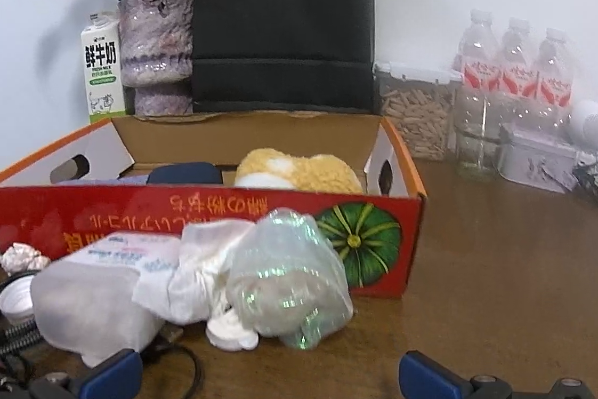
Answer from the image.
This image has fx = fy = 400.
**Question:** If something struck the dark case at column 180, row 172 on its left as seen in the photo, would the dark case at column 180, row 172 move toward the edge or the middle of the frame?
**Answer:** the middle

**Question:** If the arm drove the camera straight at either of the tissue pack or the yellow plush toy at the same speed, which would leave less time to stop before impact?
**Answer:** the tissue pack

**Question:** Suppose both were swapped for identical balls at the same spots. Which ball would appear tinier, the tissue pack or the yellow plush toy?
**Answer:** the yellow plush toy

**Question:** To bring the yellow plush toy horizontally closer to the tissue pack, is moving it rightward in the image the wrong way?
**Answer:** yes

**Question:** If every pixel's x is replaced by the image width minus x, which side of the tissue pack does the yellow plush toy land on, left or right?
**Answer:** left

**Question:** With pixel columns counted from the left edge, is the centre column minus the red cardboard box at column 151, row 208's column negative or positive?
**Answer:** positive

